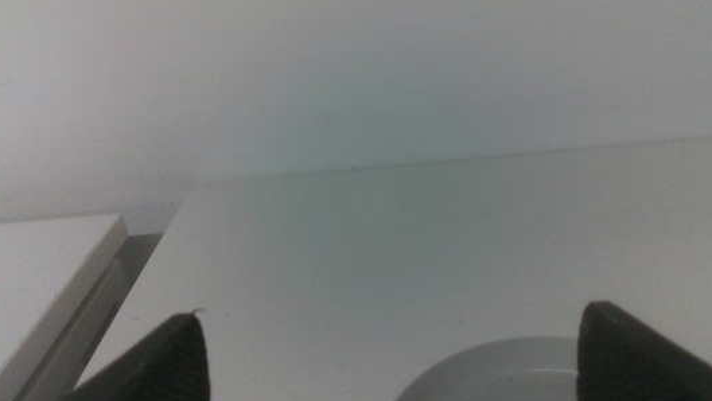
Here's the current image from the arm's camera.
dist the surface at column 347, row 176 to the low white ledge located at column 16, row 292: 0.317 m
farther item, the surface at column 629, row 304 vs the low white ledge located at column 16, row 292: The low white ledge located at column 16, row 292
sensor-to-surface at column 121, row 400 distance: 0.086 m
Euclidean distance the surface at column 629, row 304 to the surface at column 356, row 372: 0.189 m
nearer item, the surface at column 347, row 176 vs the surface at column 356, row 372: The surface at column 356, row 372
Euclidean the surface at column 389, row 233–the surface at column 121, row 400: 0.448 m
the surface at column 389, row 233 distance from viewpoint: 0.530 m
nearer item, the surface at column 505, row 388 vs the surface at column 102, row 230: The surface at column 505, row 388
